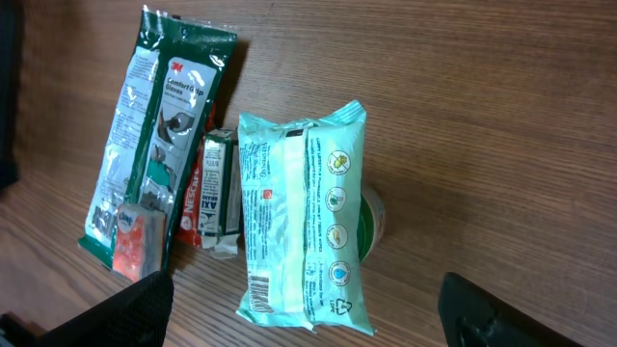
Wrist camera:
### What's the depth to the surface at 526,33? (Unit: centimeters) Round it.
22 cm, roughly.

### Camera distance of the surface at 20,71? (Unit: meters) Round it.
Its depth is about 0.47 m.

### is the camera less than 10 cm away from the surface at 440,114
Nope

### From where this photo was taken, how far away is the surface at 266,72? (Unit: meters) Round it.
Approximately 0.30 m.

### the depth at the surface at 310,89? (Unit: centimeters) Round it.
Looks like 28 cm.

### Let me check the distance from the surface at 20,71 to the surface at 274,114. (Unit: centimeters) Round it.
About 44 cm.

